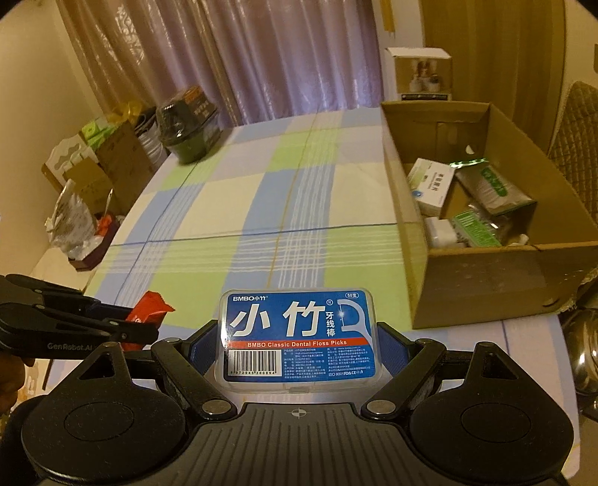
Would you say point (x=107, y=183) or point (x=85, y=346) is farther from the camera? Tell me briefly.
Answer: That's point (x=107, y=183).
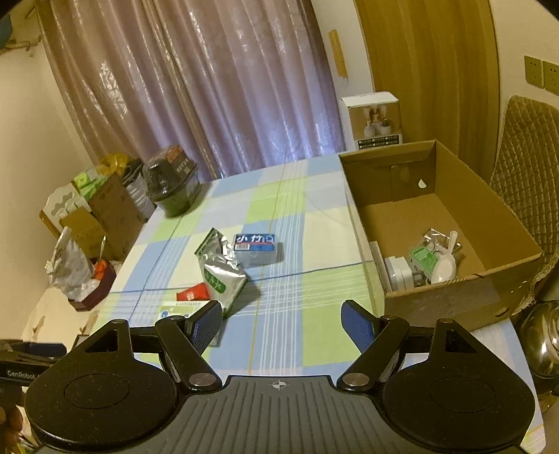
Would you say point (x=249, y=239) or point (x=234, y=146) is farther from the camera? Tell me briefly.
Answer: That's point (x=234, y=146).
